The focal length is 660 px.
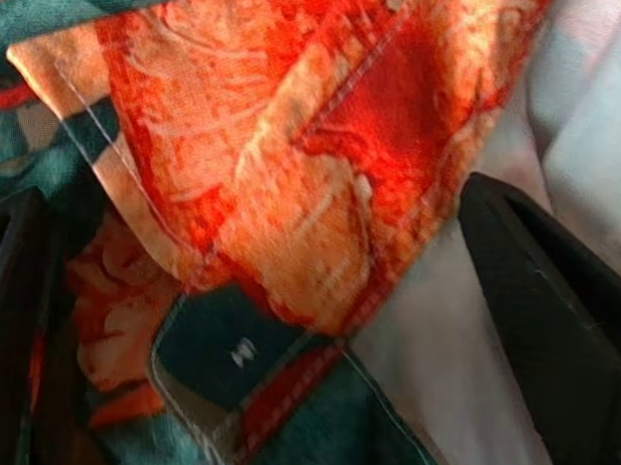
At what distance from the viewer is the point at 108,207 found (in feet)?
0.430

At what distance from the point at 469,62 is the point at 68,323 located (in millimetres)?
99

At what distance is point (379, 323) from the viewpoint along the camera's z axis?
0.134 m

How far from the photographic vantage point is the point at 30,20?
127 millimetres

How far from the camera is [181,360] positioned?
0.123 m

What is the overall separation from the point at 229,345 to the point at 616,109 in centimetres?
9.5

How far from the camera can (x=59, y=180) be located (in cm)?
12.8

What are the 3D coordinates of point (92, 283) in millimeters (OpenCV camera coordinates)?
(-45, 11, 131)

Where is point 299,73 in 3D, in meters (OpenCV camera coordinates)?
(-0.003, -0.032, 0.134)

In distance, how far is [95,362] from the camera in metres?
0.129

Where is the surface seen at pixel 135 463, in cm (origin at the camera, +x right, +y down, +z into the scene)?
(-3.6, 4.7, 12.9)

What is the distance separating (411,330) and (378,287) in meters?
0.011

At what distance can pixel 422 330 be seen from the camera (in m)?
0.134

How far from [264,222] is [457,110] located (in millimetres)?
47

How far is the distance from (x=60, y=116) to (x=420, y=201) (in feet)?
0.244

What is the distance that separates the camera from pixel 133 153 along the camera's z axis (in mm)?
129

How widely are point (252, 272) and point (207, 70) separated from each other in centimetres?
4.3

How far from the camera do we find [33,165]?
0.127m
